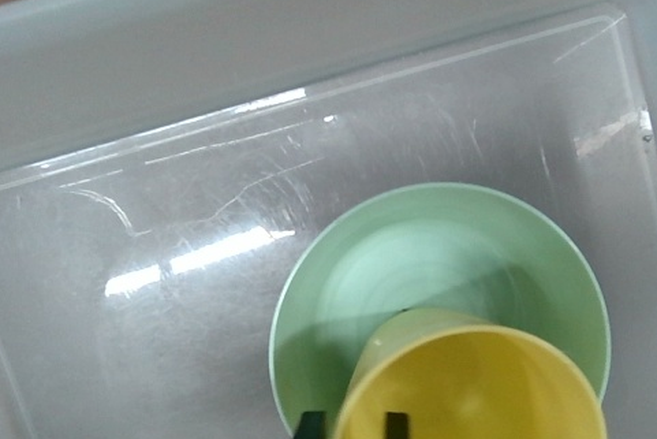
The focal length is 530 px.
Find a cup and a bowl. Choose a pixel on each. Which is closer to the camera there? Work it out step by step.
Cup: pixel (492, 438), depth ≈ 20.1 cm
Bowl: pixel (424, 265), depth ≈ 23.0 cm
Depths: 20.1 < 23.0
Closer: cup
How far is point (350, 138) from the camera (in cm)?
22.3
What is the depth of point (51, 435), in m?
0.226
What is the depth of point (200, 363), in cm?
22.8
